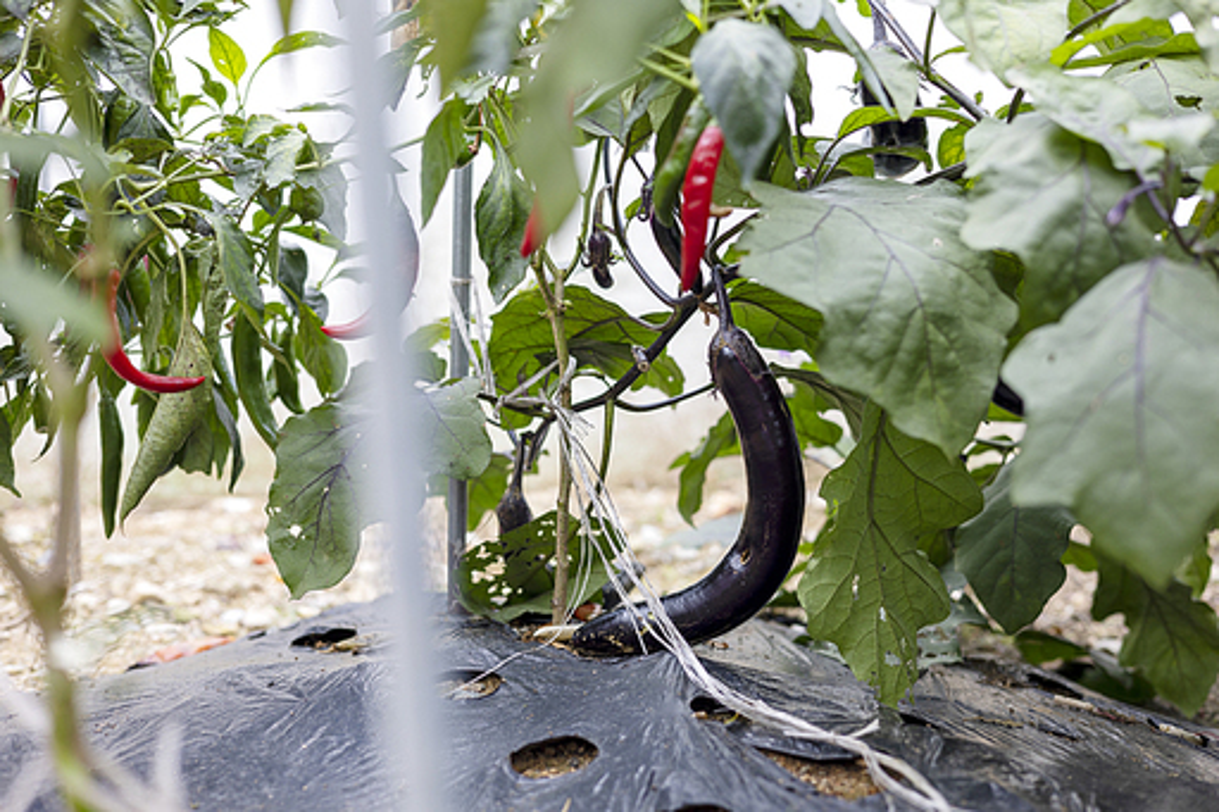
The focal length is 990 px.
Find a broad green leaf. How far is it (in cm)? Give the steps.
Pixel: (884, 553)
Edges: (865, 679), (903, 436)
Size in the image = sqrt((903 - 865)^2 + (679 - 436)^2) = 246 px
True size: about 16.9 cm
Depth = focal length * true size / size in the image = 990 * 16.9 / 246 = 68.0 cm
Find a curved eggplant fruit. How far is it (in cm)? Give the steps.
Pixel: (758, 525)
Edges: (686, 639), (777, 386)
Size in the image = sqrt((777 - 686)^2 + (639 - 386)^2) = 269 px
True size: about 18.6 cm
Depth = focal length * true size / size in the image = 990 * 18.6 / 269 = 68.5 cm
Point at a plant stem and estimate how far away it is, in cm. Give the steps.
Pixel: (563, 436)
Edges: (544, 251), (563, 617)
Size in the image = sqrt((563 - 544)^2 + (617 - 251)^2) = 366 px
True size: about 29.9 cm
Depth = focal length * true size / size in the image = 990 * 29.9 / 366 = 80.9 cm
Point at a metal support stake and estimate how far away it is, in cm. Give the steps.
Pixel: (458, 360)
Edges: (453, 603), (467, 165)
Size in the image = sqrt((467 - 453)^2 + (603 - 165)^2) = 438 px
True size: about 40.0 cm
Depth = focal length * true size / size in the image = 990 * 40.0 / 438 = 90.4 cm
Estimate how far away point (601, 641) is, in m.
0.785
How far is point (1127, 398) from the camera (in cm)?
45.3
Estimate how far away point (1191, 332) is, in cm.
45.8
